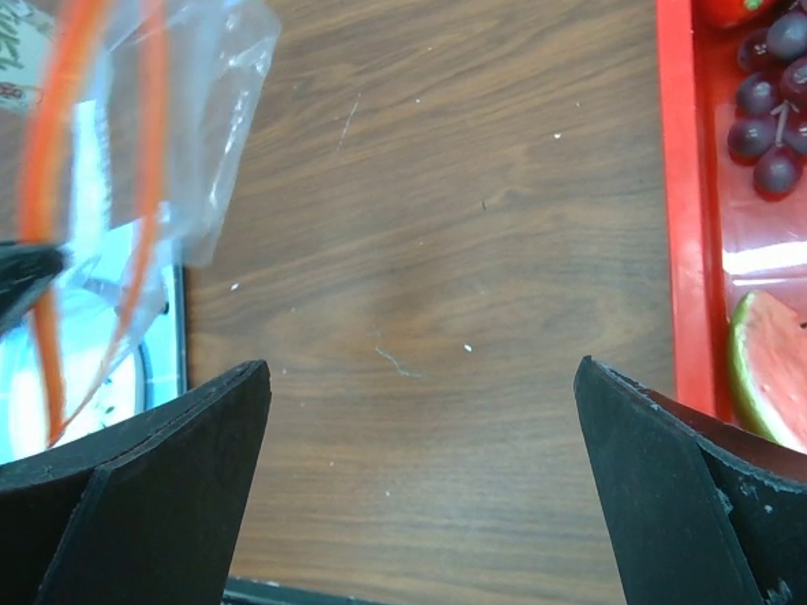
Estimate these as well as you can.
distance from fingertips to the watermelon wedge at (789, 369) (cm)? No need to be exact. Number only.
18
